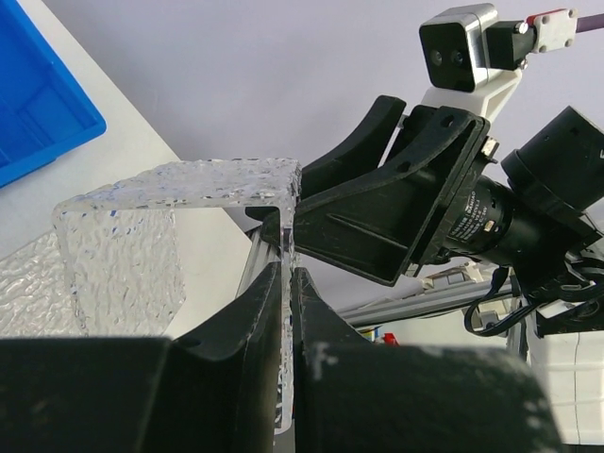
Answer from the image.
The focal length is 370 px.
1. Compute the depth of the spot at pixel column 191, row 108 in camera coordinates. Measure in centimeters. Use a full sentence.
Along the camera's viewing axis, the spot at pixel column 191, row 108 is 56 centimeters out.
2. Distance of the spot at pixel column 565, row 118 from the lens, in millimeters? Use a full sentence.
From the viewpoint of this photo, the spot at pixel column 565, row 118 is 222 millimeters away.
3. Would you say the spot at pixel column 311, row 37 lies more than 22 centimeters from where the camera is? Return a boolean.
True
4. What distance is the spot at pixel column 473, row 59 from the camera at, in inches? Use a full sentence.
In camera coordinates, the spot at pixel column 473, row 59 has a depth of 8 inches.
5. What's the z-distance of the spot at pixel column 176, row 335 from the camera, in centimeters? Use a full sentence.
From the viewpoint of this photo, the spot at pixel column 176, row 335 is 47 centimeters away.
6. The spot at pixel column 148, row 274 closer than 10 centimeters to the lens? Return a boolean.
False
